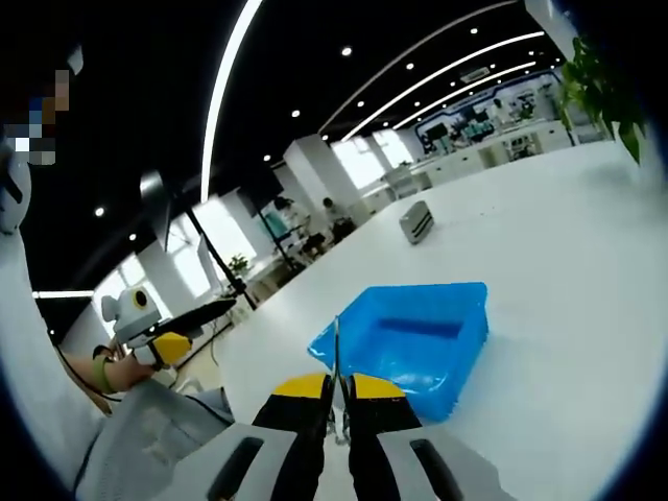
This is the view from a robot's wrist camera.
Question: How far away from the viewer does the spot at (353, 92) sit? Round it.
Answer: The camera is 3.0 meters from the spot at (353, 92).

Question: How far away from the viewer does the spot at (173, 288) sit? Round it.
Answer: The camera is 3.3 meters from the spot at (173, 288).

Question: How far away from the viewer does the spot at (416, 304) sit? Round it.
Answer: The camera is 0.2 meters from the spot at (416, 304).

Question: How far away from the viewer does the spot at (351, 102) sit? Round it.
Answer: The camera is 3.4 meters from the spot at (351, 102).

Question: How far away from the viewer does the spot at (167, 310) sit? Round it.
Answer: The camera is 3.2 meters from the spot at (167, 310).

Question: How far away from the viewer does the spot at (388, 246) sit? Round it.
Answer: The camera is 0.6 meters from the spot at (388, 246).

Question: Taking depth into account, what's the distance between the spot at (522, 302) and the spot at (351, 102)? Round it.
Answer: About 4.6 meters apart.

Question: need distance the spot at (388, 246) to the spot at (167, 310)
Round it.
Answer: roughly 4.3 meters

